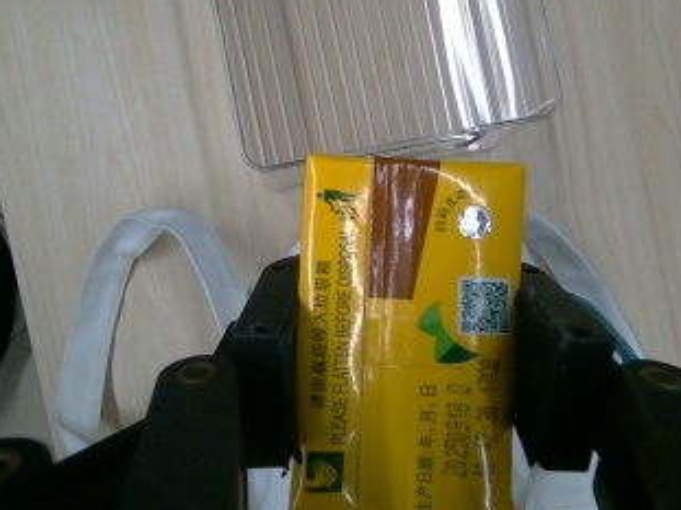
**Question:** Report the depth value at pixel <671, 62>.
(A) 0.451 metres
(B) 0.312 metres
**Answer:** (B) 0.312 metres

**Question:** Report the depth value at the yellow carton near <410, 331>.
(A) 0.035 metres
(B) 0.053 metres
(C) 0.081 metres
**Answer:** (C) 0.081 metres

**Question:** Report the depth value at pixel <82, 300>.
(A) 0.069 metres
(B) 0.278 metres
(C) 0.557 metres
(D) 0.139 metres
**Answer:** (B) 0.278 metres

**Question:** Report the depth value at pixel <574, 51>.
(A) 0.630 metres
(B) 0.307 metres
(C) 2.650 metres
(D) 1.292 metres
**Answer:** (B) 0.307 metres

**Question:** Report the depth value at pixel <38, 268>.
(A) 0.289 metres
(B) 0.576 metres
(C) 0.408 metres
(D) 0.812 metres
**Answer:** (A) 0.289 metres

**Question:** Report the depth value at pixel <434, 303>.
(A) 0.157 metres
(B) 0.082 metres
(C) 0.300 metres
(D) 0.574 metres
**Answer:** (B) 0.082 metres

